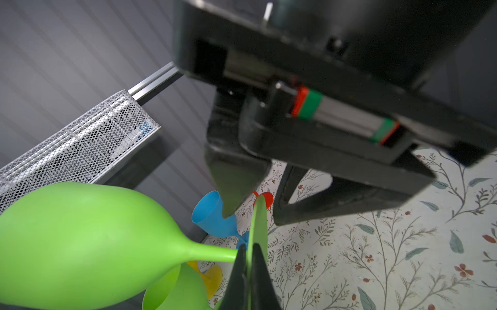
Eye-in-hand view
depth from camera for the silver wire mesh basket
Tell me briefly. Somewhere near 410 mm.
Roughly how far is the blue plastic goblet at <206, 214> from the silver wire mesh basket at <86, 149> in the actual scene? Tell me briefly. Best guess: 319 mm.
